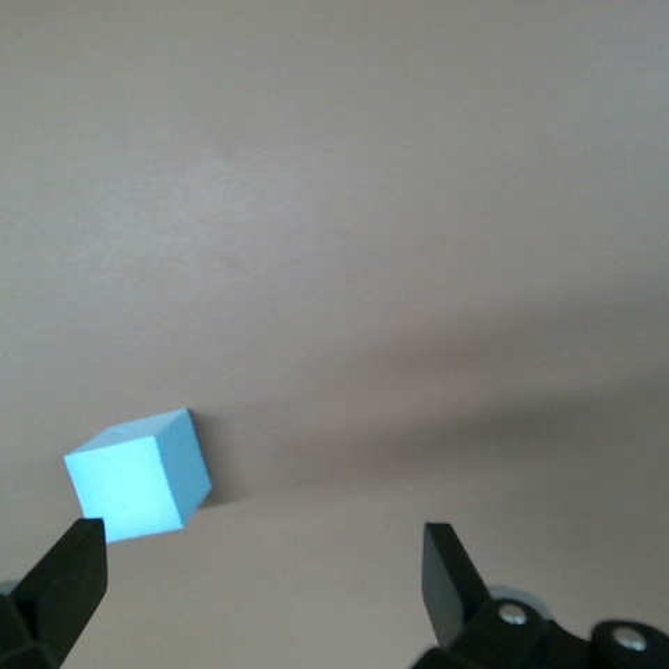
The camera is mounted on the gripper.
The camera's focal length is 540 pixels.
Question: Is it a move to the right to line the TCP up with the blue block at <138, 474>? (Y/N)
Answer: N

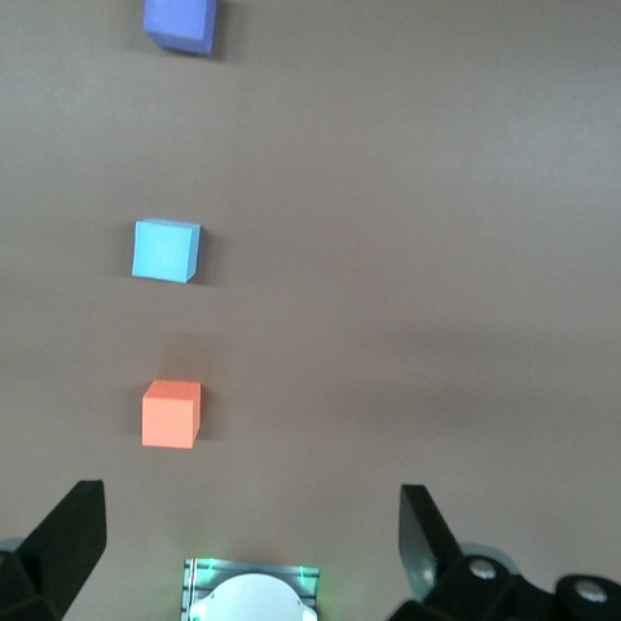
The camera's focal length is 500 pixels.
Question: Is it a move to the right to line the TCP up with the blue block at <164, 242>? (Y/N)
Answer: N

